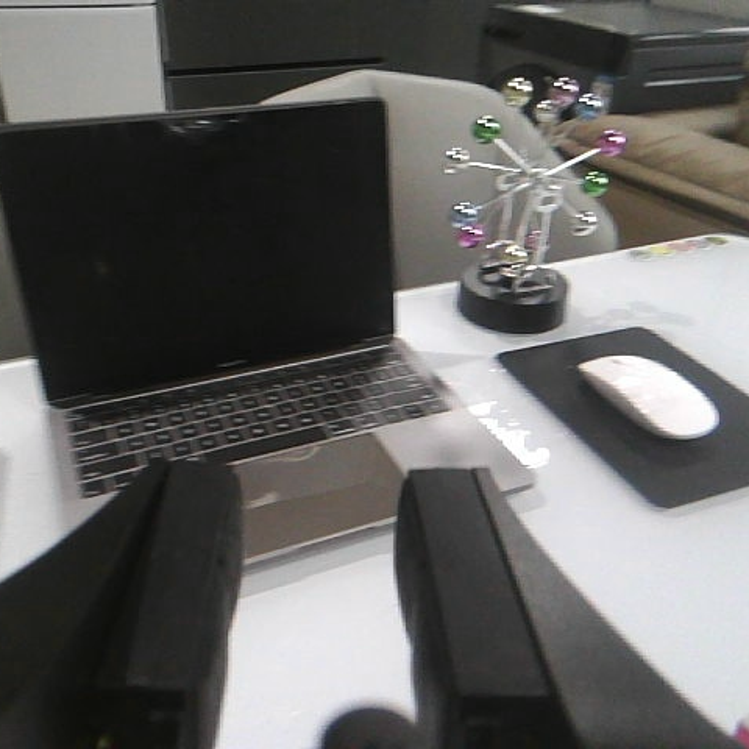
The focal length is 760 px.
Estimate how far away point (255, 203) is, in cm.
59.8
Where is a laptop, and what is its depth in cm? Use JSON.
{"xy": [203, 253], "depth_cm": 59.5}
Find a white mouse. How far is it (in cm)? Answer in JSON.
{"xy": [649, 394], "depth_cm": 58.4}
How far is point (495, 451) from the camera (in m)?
0.55
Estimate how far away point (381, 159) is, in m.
0.63
